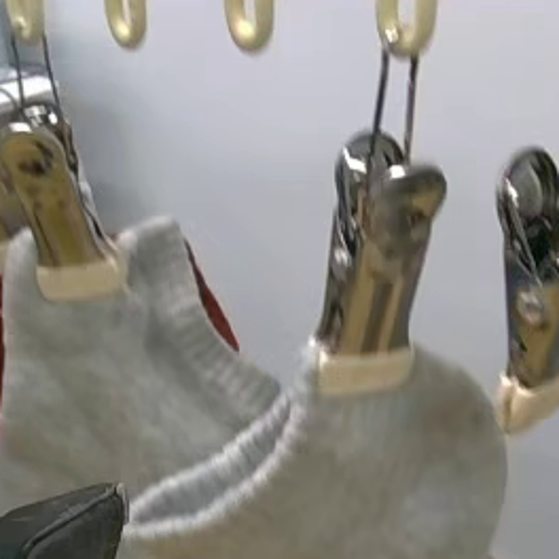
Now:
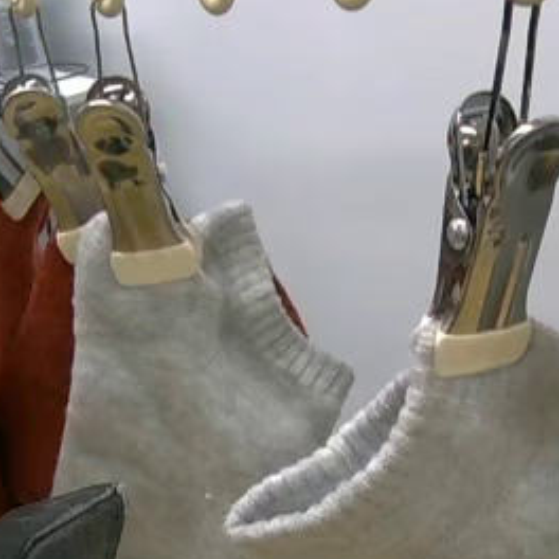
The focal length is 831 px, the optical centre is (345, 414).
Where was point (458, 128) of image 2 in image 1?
[346, 164]
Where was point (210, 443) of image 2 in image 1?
[137, 454]
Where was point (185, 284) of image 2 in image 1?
[109, 299]
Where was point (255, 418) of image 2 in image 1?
[180, 429]
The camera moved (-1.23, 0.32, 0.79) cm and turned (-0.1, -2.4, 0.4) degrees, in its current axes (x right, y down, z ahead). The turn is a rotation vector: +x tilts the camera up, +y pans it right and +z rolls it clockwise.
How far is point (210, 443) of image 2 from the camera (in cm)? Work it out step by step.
In image 1: (137, 454)
Lens distortion: small
With the camera's turn undone = (137, 454) rotated by (0.1, 2.4, -0.4) degrees = (174, 453)
Shift in x = 174 - 210 = -36 px
Pixels from centre = 174 - 345 = -171 px
Depth = (focal length * move right - pixels from centre * move ahead) / shift = (831 * (-1.23) - (-171) * 0.79) / (-36) = (-1022.13 - (-135.09)) / (-36) = -887.04 / (-36) = 24.6 cm
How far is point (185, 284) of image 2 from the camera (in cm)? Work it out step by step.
In image 1: (109, 299)
Lens distortion: small
With the camera's turn undone = (109, 299) rotated by (0.1, 2.4, -0.4) degrees = (145, 300)
Shift in x = 145 - 185 = -40 px
Pixels from centre = 145 - 345 = -200 px
Depth = (focal length * move right - pixels from centre * move ahead) / shift = (831 * (-1.23) - (-200) * 0.79) / (-40) = (-1022.13 - (-158)) / (-40) = -864.13 / (-40) = 21.6 cm
